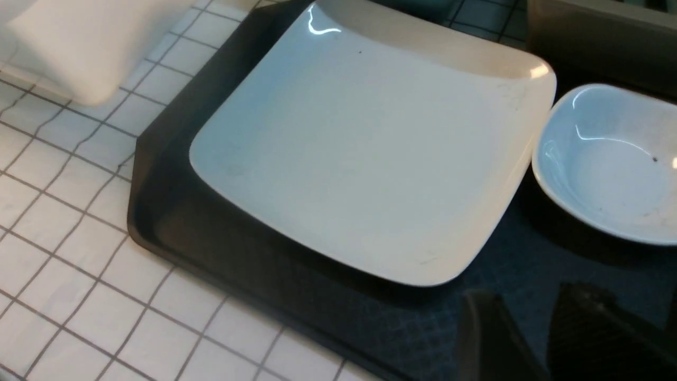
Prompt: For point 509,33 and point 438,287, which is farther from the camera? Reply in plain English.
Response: It's point 509,33.

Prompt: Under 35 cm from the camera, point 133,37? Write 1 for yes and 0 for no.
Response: 0

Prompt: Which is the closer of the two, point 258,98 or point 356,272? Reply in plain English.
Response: Point 356,272, it seems.

